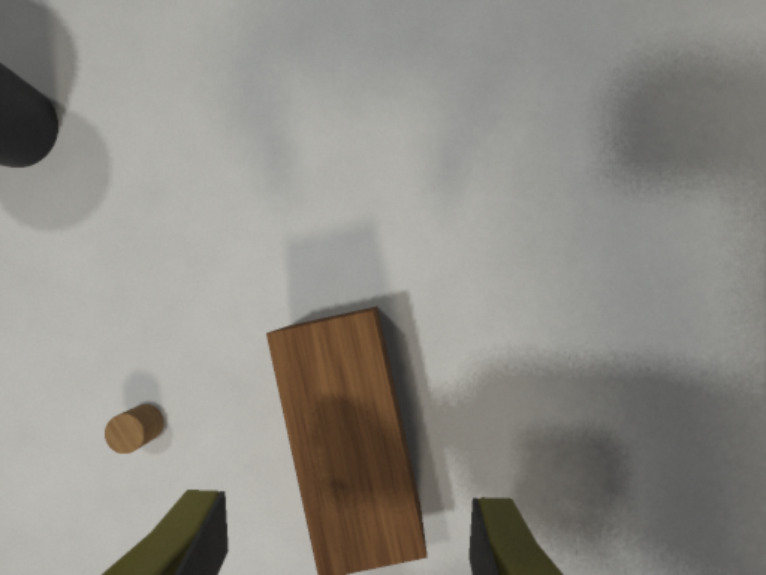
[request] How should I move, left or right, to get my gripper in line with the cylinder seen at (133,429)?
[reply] Left.
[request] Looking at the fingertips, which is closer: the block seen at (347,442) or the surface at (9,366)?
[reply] The block seen at (347,442).
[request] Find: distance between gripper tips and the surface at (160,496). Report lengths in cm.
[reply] About 18.5 cm.
